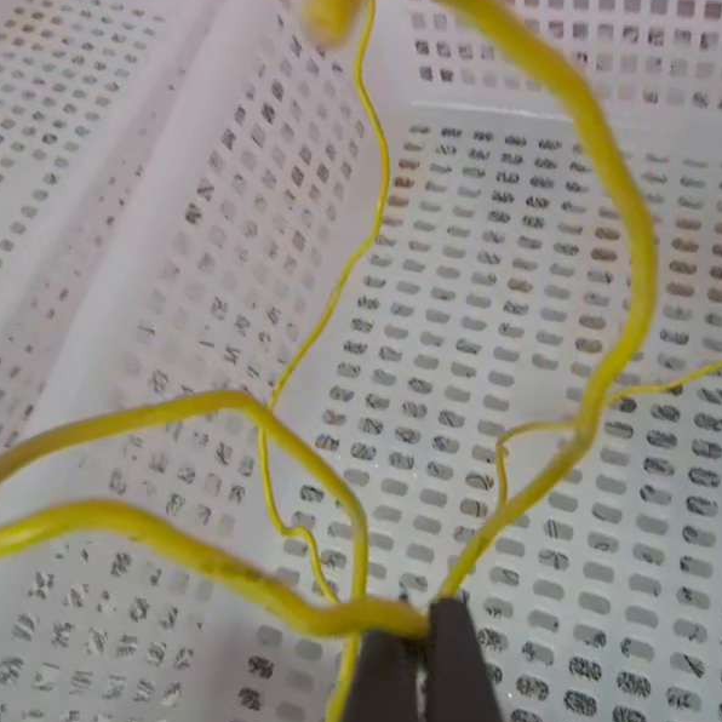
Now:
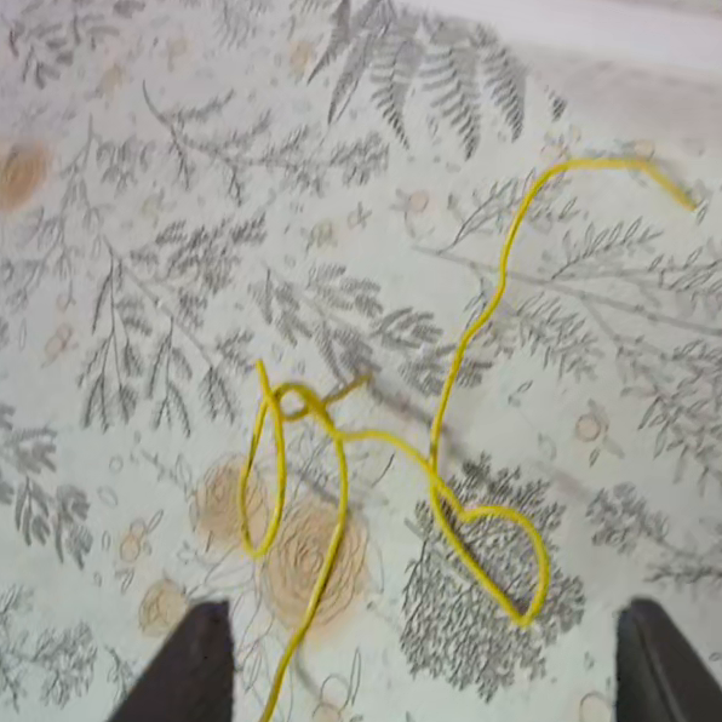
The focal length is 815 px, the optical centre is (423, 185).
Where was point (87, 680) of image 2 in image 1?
out of view
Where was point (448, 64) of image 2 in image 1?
hidden
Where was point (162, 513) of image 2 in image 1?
out of view
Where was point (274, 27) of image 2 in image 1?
out of view
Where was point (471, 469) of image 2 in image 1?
out of view
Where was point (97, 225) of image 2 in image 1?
out of view
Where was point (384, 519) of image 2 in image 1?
out of view
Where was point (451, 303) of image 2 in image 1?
out of view
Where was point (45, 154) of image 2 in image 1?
out of view
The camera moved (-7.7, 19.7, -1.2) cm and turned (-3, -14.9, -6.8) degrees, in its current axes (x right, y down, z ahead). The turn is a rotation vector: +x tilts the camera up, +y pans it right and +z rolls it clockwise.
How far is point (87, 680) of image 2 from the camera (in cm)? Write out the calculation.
Same point in image 1: out of view, so can't triangulate
Estimated depth: about 27.8 cm
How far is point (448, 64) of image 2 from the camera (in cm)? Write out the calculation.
Same point in image 1: hidden, so can't triangulate
Estimated depth: about 35.1 cm
